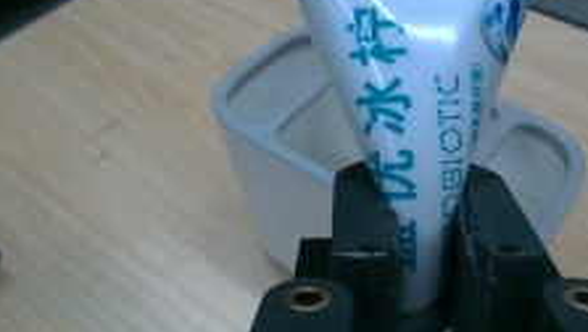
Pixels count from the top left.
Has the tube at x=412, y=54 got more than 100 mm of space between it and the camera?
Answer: nope
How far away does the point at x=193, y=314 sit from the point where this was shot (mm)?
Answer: 310 mm
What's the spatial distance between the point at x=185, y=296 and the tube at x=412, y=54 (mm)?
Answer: 262 mm
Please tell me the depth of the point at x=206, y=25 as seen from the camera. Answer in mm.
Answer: 475 mm
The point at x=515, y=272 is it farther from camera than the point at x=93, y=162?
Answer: nope
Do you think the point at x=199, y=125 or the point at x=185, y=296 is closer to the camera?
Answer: the point at x=185, y=296
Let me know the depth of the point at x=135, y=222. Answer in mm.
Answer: 354 mm
